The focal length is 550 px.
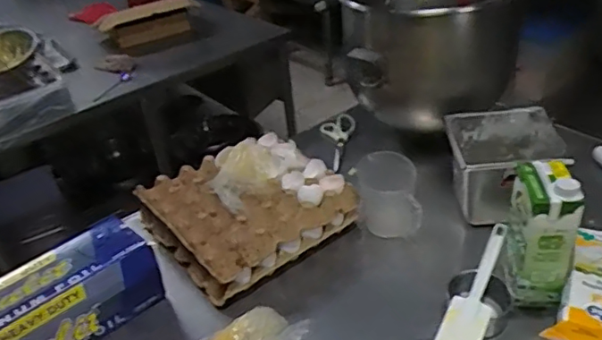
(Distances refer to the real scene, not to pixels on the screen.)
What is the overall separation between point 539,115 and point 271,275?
1.703 ft

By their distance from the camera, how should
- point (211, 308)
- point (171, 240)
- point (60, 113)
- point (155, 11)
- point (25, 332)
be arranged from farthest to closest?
point (155, 11), point (60, 113), point (171, 240), point (211, 308), point (25, 332)

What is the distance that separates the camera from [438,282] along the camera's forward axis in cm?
88.0

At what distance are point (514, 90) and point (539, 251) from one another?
1.868 meters

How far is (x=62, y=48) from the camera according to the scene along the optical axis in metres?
1.795

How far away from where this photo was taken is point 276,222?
869mm

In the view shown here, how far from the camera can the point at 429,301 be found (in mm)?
856

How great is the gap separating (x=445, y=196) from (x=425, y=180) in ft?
0.171

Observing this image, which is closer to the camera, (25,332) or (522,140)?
(25,332)

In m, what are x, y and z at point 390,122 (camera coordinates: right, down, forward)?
(0.178, -0.095, 1.083)

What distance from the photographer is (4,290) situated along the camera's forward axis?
720 millimetres

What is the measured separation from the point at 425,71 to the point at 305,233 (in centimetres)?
38.6

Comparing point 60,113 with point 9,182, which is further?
point 9,182

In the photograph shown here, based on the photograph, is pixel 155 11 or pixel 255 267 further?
pixel 155 11

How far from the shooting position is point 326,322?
0.805m

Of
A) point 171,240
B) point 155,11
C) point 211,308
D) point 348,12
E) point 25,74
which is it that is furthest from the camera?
point 155,11

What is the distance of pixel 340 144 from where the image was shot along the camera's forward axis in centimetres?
114.3

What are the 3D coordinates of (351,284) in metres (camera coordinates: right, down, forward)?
(0.081, 0.182, 0.873)

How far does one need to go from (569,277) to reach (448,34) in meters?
0.469

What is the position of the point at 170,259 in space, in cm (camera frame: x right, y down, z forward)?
(-22.0, 14.9, 91.8)

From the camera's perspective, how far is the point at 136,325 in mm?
798

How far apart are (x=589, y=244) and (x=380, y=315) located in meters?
0.320

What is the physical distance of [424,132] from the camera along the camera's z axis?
109.2 centimetres
